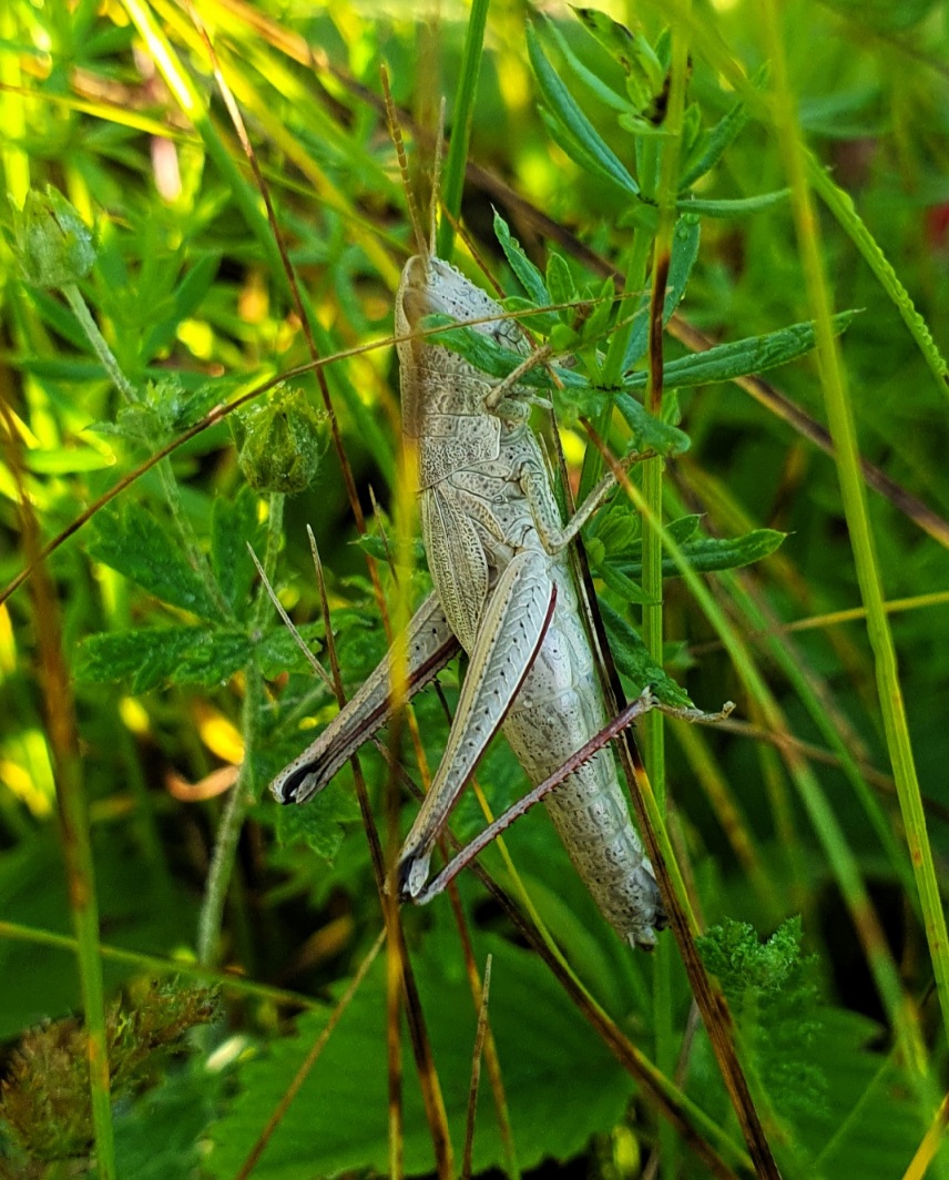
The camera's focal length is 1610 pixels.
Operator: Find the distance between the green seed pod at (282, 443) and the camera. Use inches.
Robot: 2.6in
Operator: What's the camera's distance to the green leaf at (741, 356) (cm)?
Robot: 5.9cm
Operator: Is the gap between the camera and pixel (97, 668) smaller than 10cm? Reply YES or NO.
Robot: YES
